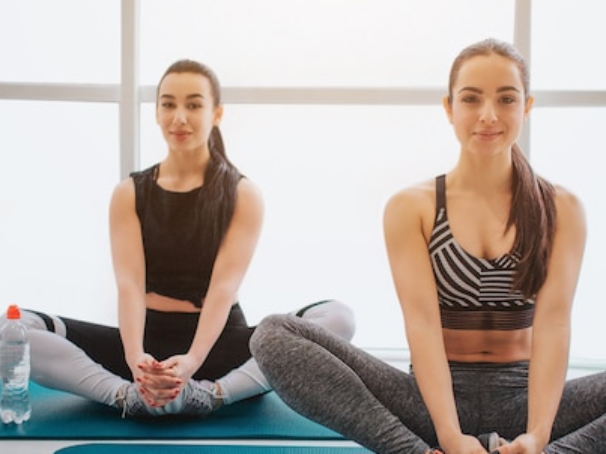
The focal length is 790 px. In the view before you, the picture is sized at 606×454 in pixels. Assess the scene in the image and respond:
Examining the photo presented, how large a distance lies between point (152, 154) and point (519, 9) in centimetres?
145

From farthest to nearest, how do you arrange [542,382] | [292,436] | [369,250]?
[369,250], [292,436], [542,382]

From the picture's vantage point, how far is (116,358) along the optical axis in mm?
2211

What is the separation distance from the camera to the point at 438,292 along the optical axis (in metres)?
1.68

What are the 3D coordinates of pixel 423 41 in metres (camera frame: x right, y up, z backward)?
(0.46, 0.71, -3.02)

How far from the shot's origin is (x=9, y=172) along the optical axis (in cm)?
330

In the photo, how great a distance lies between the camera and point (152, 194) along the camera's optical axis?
2.27 metres

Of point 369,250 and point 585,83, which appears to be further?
point 369,250

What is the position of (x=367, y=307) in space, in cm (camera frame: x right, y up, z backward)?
(27, -34, -328)

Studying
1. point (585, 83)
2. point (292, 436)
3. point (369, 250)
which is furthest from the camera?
point (369, 250)

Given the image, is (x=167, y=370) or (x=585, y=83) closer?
(x=167, y=370)

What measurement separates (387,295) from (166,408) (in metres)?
1.45

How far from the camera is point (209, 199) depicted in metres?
2.23

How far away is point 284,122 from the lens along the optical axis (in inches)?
122

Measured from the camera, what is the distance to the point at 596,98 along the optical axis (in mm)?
2709

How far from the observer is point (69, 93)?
2.89 metres

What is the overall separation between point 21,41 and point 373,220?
1.56 m

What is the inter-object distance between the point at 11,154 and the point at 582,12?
2.35 m

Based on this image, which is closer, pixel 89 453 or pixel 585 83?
pixel 89 453

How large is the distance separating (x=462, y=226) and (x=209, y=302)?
757mm

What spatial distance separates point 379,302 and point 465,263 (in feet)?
5.40

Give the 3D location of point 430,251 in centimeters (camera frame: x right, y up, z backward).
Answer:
(27, -5, -166)

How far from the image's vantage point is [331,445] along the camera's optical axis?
1.82 m
